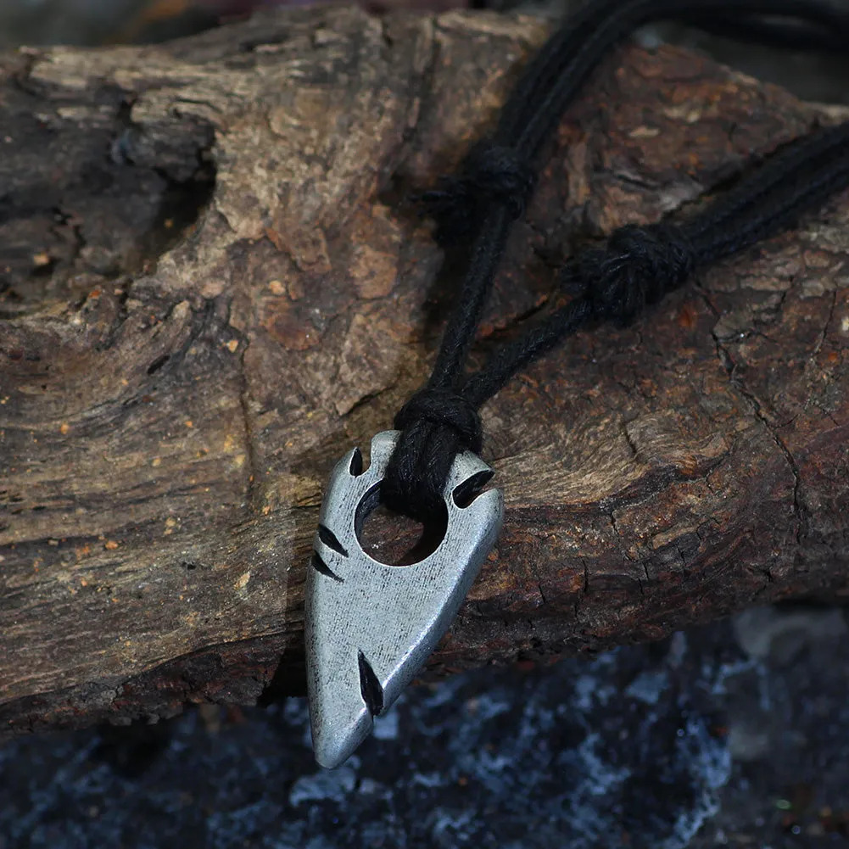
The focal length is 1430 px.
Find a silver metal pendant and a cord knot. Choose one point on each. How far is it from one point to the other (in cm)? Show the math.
Silver metal pendant: pixel (382, 596), depth ~ 16.5 cm
Cord knot: pixel (632, 269), depth ~ 18.0 cm
Offset across the image ~ 5.0 cm
Depth offset = 18.0 - 16.5 = 1.5 cm
Total distance = sqrt(offset across the image**2 + depth offset**2) = sqrt(5.0**2 + 1.5**2) = 5.2 cm
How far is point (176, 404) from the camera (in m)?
0.18
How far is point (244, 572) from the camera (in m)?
0.17
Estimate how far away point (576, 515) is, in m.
0.17
